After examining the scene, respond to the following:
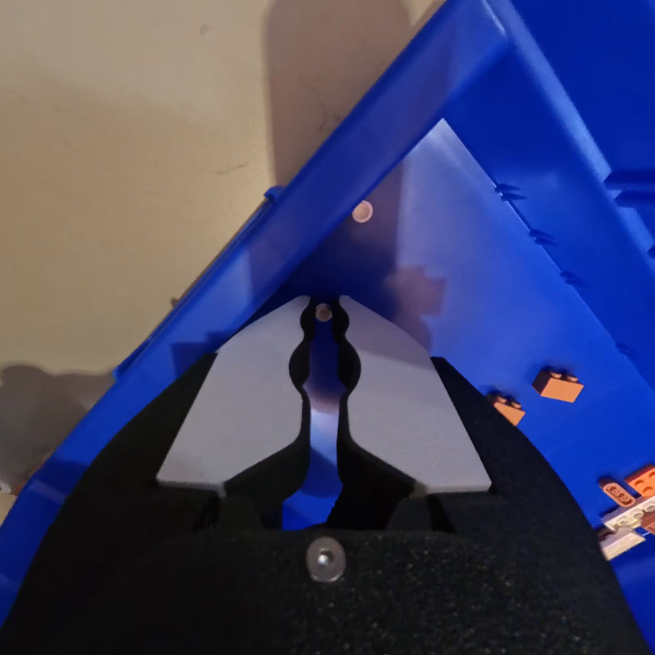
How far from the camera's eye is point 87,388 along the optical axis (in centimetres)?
17.1

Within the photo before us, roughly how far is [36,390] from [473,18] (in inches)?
8.88

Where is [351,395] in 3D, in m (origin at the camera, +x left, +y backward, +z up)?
(-0.006, -0.084, -0.017)

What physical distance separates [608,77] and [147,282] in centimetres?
15.8

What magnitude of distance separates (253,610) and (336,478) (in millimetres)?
154

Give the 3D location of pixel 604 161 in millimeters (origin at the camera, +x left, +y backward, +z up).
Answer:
(-63, -78, 38)

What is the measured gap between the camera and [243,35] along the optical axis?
0.362 ft

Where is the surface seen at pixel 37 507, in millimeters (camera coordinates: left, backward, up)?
(102, -119, -63)

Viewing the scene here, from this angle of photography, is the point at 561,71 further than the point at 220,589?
Yes

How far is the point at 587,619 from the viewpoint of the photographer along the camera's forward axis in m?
0.049

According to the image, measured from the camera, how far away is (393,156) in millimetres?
80

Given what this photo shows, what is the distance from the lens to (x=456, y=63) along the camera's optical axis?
7.1 centimetres

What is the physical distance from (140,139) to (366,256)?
0.312ft

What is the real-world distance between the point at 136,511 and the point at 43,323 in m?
0.142

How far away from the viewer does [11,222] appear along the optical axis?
136 mm

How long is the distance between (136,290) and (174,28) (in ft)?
0.318

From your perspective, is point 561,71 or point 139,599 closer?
point 139,599

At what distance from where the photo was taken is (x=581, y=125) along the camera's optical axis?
7.5 centimetres

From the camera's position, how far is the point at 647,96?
59mm

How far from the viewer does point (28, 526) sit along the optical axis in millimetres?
114
